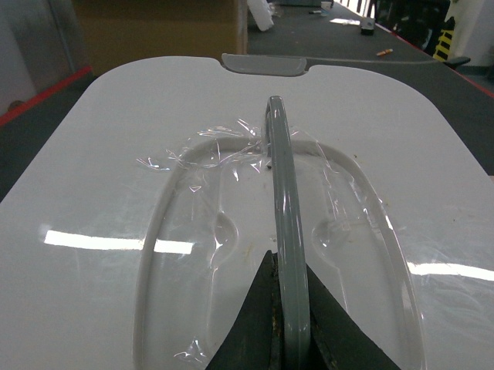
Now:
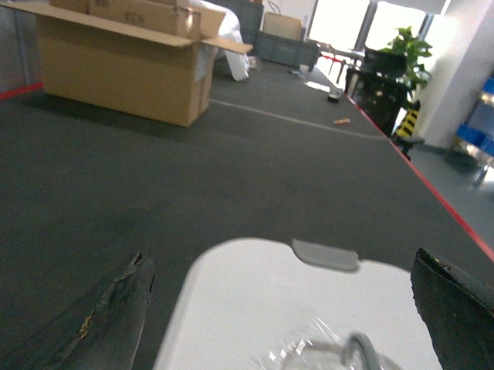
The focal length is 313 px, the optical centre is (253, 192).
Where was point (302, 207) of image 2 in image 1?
hidden
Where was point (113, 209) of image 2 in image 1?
hidden
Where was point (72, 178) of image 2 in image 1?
hidden
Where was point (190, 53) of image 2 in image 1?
[231, 4]
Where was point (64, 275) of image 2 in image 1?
hidden
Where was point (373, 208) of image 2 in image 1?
hidden
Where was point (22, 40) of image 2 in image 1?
[61, 27]
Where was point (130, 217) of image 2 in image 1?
hidden
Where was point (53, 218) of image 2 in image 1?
hidden
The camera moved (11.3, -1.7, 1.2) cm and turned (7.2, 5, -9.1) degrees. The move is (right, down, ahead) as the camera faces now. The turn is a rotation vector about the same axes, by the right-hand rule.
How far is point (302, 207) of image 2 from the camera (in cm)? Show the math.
Same point in image 1: hidden, so can't triangulate
Estimated depth ≈ 70.1 cm
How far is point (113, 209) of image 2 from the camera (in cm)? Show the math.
Same point in image 1: hidden, so can't triangulate
Estimated depth ≈ 55.5 cm
